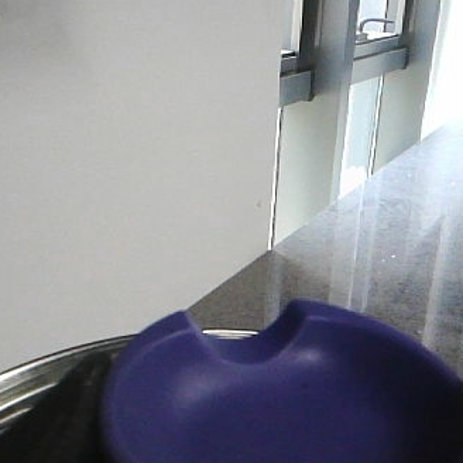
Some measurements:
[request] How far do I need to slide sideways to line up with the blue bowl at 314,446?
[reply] right: 2 millimeters
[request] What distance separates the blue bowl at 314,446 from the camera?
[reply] about 101 millimeters
